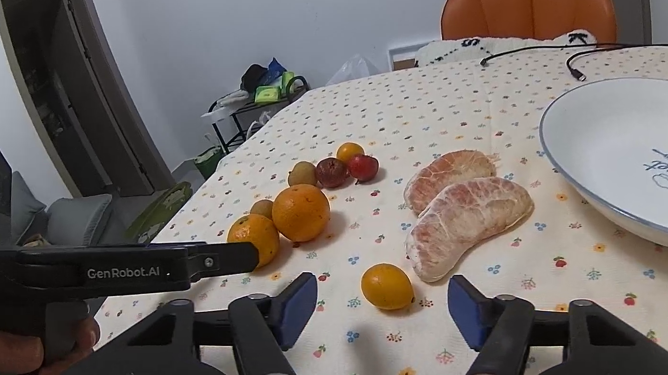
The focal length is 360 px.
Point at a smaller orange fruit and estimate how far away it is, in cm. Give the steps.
Pixel: (385, 285)
Opposite edges: (375, 265), (397, 309)
Size in pixels = sqrt((397 - 375)^2 + (309 - 265)^2) = 49 px
Real size: about 2.6 cm
Distance from the camera = focal length * real size / size in pixels = 360 * 2.6 / 49 = 19.1 cm
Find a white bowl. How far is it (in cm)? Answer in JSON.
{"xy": [658, 154], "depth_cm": 21.0}
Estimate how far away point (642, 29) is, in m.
1.272
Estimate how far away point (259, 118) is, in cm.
191.9
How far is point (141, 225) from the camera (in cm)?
213.3
